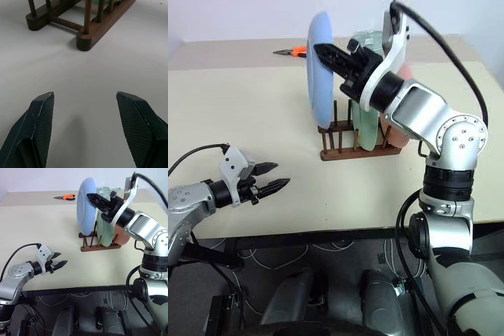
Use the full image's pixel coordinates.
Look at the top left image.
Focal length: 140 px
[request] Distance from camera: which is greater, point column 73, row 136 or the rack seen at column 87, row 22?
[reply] the rack seen at column 87, row 22
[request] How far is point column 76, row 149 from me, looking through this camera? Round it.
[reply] 11 cm
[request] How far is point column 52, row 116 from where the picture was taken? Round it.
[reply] 10 cm
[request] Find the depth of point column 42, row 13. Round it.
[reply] 22 cm
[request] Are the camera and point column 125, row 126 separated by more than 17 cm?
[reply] no
